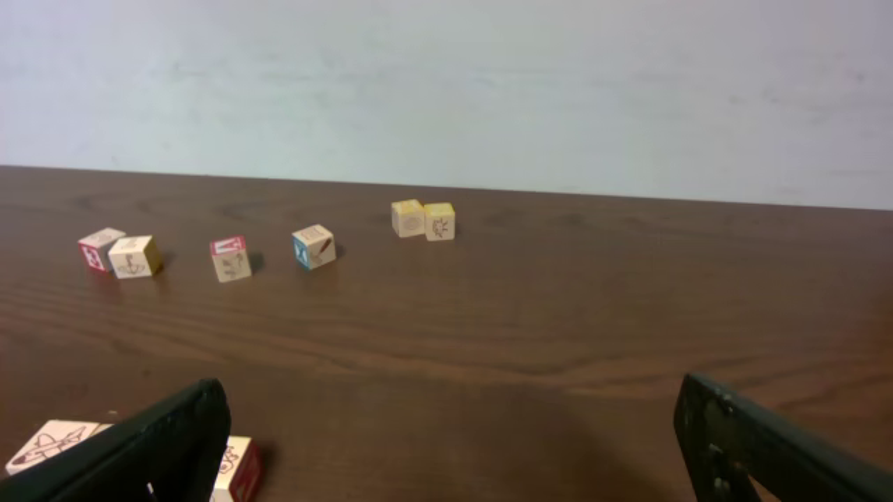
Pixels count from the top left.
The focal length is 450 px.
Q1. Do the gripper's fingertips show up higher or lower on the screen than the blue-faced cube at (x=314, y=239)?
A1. Lower.

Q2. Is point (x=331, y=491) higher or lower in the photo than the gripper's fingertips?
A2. Lower.

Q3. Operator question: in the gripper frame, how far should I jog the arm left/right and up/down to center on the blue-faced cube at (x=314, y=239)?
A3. Left 12.2 centimetres, then down 9.7 centimetres.

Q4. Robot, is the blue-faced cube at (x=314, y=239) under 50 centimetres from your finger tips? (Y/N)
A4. Y.

